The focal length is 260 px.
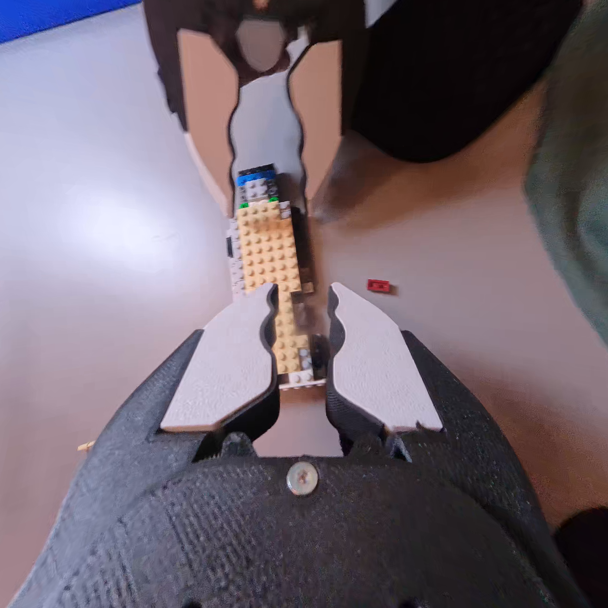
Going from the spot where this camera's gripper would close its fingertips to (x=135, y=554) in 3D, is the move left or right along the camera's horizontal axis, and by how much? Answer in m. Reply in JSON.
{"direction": "left", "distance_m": 0.027}

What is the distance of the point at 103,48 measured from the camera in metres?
0.271

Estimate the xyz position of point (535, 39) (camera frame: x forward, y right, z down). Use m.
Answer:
(0.186, 0.168, -0.193)

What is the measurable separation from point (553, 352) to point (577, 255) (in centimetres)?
6.6

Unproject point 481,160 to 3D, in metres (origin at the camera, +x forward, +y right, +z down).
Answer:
(0.198, 0.138, -0.111)

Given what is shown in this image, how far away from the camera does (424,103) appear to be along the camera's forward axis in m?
0.192

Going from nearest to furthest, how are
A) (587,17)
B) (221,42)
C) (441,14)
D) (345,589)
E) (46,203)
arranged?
1. (345,589)
2. (221,42)
3. (587,17)
4. (441,14)
5. (46,203)

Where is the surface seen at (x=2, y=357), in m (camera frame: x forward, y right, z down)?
(0.233, -0.275, 0.049)

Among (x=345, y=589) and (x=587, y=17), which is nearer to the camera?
(x=345, y=589)

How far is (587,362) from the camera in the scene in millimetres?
169

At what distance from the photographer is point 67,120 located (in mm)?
263

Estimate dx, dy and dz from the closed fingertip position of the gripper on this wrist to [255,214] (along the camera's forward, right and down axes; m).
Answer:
(0.053, -0.038, -0.060)

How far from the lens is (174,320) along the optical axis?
215 millimetres

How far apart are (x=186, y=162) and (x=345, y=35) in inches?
6.70

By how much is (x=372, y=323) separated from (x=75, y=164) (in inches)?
13.06

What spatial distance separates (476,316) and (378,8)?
0.931ft

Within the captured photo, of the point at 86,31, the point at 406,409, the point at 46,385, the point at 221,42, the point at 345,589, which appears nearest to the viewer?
the point at 345,589

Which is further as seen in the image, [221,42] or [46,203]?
[46,203]

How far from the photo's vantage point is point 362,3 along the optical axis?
120 mm

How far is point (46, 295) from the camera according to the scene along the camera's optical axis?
0.775 feet

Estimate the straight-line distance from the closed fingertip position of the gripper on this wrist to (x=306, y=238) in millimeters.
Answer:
79

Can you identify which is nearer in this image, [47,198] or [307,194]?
[307,194]

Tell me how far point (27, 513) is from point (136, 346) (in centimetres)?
15.8

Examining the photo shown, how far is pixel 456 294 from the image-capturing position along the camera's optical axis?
0.187 metres

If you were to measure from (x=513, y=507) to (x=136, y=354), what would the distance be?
24.7cm

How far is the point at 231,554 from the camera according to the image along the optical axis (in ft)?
0.134

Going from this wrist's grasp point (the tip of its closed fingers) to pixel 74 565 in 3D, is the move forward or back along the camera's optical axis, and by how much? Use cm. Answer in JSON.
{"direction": "back", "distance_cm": 10.5}
